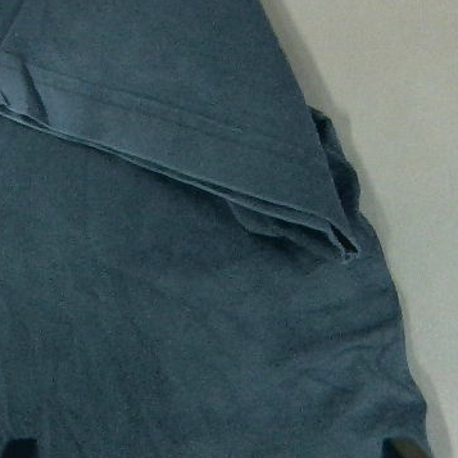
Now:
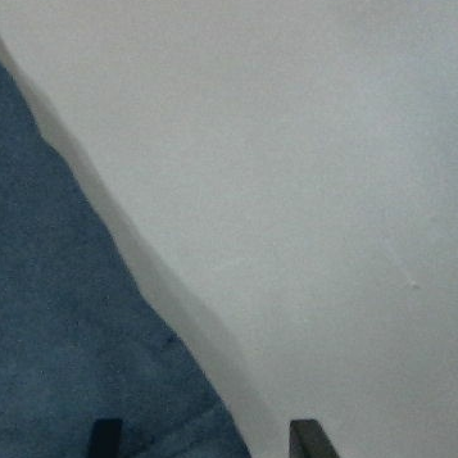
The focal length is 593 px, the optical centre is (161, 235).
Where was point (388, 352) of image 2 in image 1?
out of view
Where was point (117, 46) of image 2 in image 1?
out of view
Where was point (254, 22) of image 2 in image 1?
out of view
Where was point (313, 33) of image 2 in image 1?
out of view
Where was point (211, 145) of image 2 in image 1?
out of view
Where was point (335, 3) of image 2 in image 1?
out of view
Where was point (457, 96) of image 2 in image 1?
out of view
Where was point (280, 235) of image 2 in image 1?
out of view
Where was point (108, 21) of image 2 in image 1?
out of view
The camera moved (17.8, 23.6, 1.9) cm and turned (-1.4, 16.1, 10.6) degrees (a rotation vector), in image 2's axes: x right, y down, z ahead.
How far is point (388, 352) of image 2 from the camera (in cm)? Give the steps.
In image 1: out of view, so can't triangulate
Estimated depth ≈ 18.0 cm
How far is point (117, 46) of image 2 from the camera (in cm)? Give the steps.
In image 1: out of view, so can't triangulate
Estimated depth ≈ 18.6 cm
